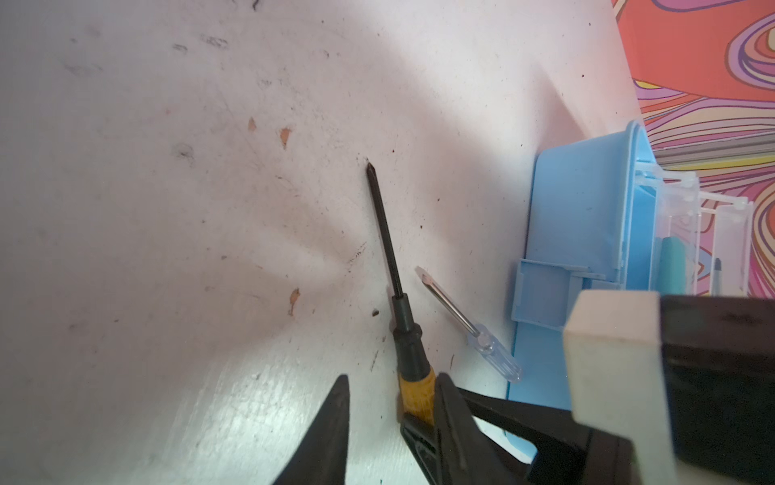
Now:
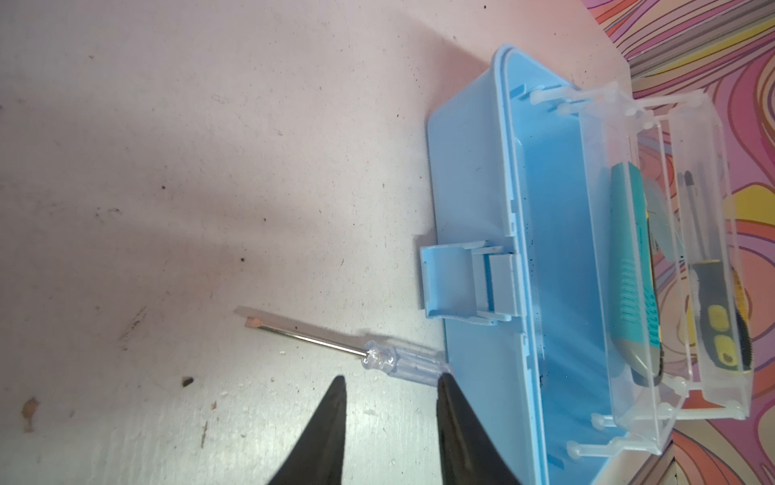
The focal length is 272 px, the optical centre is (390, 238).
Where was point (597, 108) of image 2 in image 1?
[672, 188]
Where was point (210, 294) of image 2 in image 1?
[399, 247]
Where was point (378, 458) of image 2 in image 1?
hidden
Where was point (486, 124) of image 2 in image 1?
[607, 176]
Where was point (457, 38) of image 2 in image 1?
[564, 95]
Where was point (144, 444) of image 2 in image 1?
[343, 353]
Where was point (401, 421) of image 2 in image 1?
hidden
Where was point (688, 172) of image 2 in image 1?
[718, 259]
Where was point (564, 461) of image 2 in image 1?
hidden
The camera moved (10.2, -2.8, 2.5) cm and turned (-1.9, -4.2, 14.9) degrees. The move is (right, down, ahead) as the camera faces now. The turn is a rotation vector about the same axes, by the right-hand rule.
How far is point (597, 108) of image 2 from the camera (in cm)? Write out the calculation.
Match in image 1: (672, 188)
Lens distortion: small, but non-square pixels can throw off triangulation
Depth by eye ≈ 20.4 cm
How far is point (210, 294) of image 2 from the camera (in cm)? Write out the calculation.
Match in image 1: (399, 247)
Lens distortion: small
Without the rotation = (399, 247) rotated by (1.9, 4.2, -14.9) degrees = (420, 233)
Shift in x = 420 − 210 = 210 px
Pixels from centre = 420 − 390 = 30 px
Depth = (focal length × move right − pixels from centre × move ahead) / shift = (272 × 10.2 − 30 × 2.5) / 210 = (2774.4 − 75) / 210 = 2699.4 / 210 = 12.9 cm
